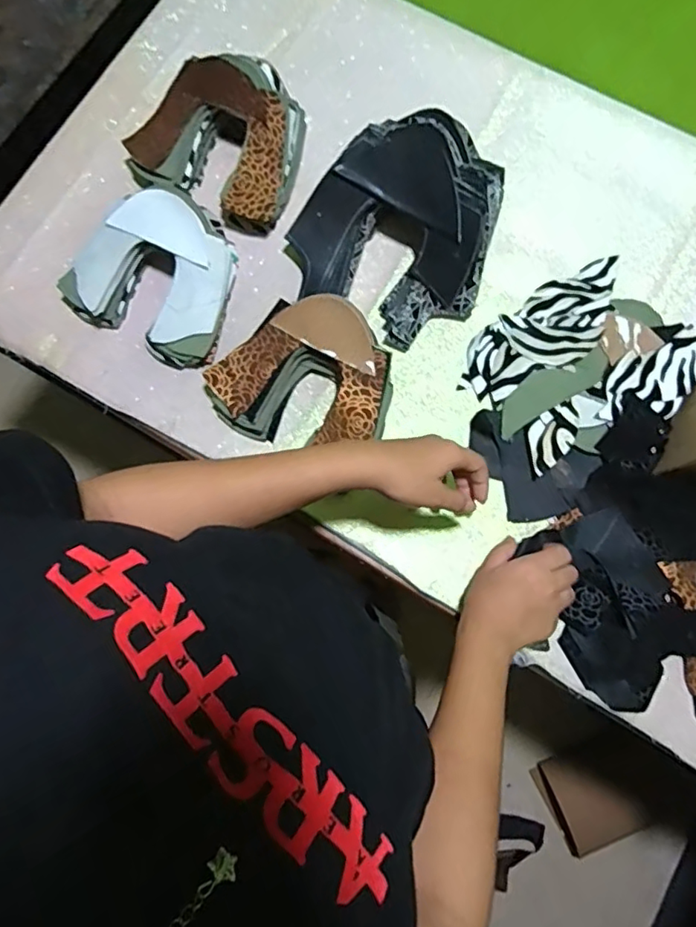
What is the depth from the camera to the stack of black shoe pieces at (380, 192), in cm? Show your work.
Edges: (447, 113), (344, 298)
True size across the line of sight ~ 21.9 cm
Size in pixels = sqrt((447 - 344)**2 + (298 - 113)**2) = 212 px
Focal length ~ 570 px
Depth = focal length * true size / size in pixels = 570 * 21.9 / 212 = 58.9 cm
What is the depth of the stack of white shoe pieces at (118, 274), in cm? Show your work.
Edges: (73, 260), (219, 338)
True size across the line of sight ~ 17.3 cm
Size in pixels = sqrt((219 - 73)**2 + (338 - 260)**2) = 166 px
Depth = focal length * true size / size in pixels = 570 * 17.3 / 166 = 59.4 cm
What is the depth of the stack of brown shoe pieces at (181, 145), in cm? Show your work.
Edges: (123, 139), (284, 211)
True size across the line of sight ~ 19.0 cm
Size in pixels = sqrt((284 - 123)**2 + (211 - 139)**2) = 176 px
Depth = focal length * true size / size in pixels = 570 * 19.0 / 176 = 61.5 cm
